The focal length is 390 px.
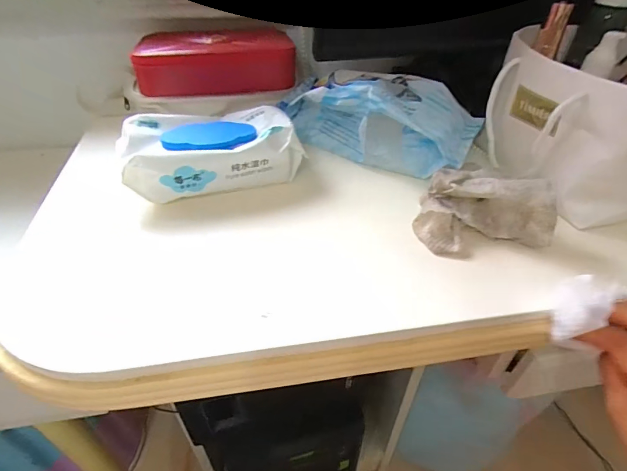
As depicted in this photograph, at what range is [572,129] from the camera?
0.354 meters

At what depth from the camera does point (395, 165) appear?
0.433 meters

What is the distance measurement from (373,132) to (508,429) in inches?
27.92

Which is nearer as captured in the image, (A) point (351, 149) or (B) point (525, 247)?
(B) point (525, 247)

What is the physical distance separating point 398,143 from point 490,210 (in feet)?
0.414

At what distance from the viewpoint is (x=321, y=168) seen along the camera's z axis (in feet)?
1.452

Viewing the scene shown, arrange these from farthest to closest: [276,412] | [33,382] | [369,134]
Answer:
[276,412] > [369,134] > [33,382]

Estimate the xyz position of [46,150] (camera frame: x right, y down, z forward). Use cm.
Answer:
(-50.0, -15.9, 72.4)

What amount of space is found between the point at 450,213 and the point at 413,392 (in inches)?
16.66

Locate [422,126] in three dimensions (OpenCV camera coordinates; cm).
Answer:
(11.4, -11.3, 40.1)

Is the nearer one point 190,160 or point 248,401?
point 190,160

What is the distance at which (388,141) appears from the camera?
42.7 cm

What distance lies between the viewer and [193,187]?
14.74 inches

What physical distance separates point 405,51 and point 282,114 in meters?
0.342

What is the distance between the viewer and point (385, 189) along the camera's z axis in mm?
408

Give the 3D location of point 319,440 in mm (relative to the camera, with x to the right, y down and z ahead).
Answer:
(7, 271, 511)

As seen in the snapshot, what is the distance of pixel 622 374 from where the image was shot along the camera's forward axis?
0.268 meters

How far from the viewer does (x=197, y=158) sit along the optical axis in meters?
0.357

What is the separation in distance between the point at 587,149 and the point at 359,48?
43.0cm

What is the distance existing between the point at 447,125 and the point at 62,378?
16.17 inches

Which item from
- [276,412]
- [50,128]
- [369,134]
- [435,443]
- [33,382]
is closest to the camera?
[33,382]

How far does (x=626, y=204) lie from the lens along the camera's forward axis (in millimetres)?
370

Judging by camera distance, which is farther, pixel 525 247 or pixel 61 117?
pixel 61 117
